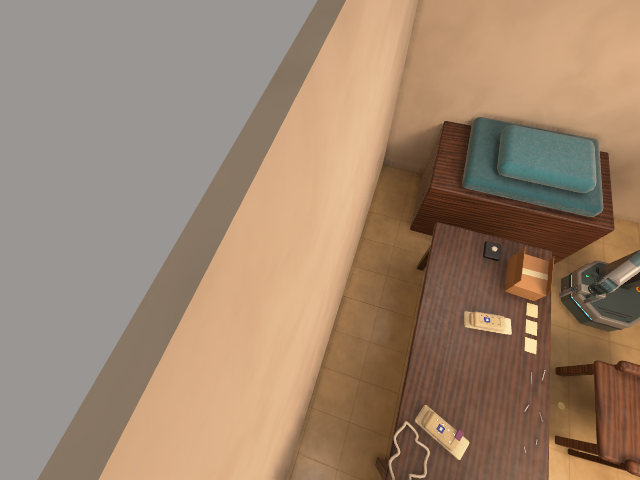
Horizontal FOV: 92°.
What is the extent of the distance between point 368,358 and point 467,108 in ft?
7.715

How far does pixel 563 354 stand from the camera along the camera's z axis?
8.728ft

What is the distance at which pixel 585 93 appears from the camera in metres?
2.274

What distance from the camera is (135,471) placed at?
0.308 m

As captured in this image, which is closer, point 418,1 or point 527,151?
point 418,1

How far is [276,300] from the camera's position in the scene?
0.654 meters

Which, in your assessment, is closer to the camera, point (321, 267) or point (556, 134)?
point (321, 267)

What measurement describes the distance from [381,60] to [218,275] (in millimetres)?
1161

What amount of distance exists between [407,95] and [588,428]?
3098 mm

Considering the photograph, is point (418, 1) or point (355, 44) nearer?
point (355, 44)

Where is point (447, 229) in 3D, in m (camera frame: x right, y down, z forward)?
(0.989, -0.081, 2.386)

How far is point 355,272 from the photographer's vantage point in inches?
120.65

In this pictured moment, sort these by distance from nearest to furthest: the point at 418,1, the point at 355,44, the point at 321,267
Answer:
1. the point at 355,44
2. the point at 321,267
3. the point at 418,1

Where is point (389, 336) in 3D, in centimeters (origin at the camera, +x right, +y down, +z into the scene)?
(62.9, 87.4, 278.5)

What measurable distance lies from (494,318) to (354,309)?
1.221m

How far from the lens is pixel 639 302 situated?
2571 millimetres

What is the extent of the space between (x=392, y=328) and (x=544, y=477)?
4.437 feet

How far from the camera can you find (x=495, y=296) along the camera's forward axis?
7.037ft

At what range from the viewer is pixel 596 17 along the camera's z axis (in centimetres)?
188.5

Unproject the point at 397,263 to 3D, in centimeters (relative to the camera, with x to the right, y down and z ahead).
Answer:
(77.8, 23.6, 308.7)

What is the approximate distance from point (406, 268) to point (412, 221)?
498 millimetres

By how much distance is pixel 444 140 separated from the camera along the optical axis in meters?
2.750

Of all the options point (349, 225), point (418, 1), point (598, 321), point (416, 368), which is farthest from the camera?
point (598, 321)
